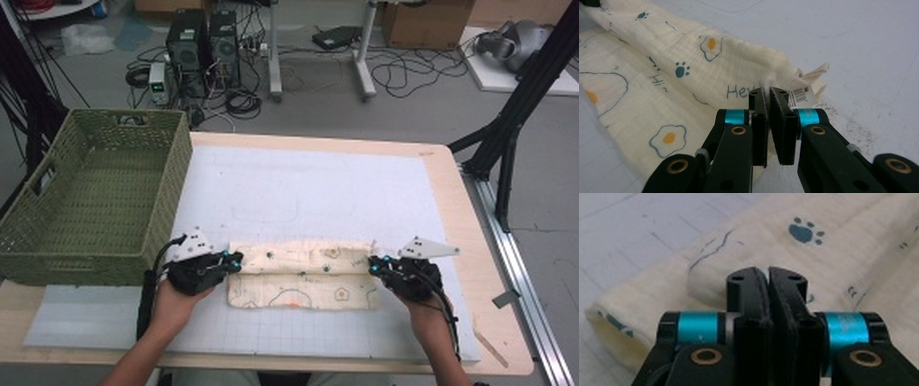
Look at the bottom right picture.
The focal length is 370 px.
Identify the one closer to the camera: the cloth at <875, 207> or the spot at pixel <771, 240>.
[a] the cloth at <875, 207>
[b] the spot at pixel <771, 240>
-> b
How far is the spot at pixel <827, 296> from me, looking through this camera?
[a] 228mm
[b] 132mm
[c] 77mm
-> b
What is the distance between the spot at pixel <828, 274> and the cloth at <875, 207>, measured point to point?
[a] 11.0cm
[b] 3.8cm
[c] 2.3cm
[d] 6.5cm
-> d
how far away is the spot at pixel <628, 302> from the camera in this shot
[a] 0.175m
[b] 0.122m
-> b
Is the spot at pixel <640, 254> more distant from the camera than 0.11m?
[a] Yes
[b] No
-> a
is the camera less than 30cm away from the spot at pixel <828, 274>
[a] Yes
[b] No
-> a
